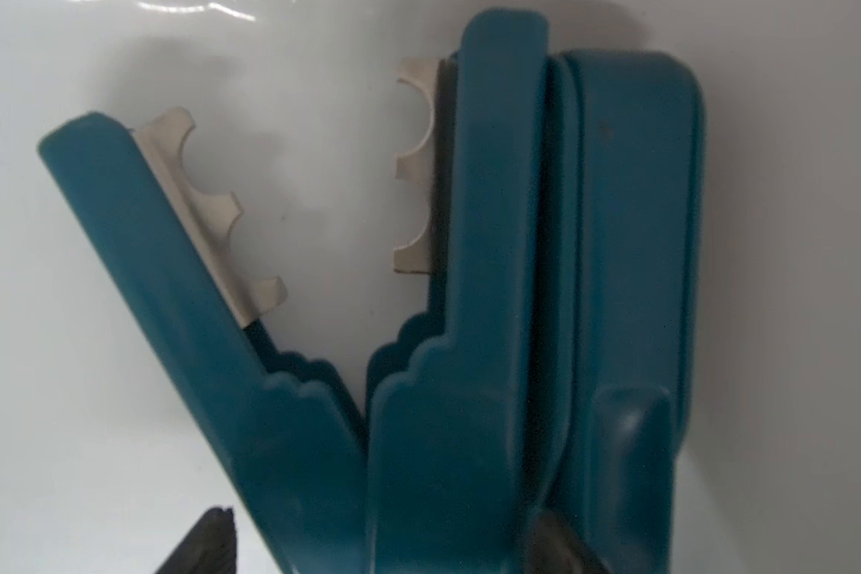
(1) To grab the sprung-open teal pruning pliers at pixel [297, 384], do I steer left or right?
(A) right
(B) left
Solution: B
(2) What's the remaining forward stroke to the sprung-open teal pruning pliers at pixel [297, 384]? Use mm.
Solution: 13 mm
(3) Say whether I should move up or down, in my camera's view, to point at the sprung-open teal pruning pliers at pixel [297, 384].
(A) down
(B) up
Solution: B
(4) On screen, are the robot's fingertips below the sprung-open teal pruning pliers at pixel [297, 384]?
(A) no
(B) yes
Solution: B
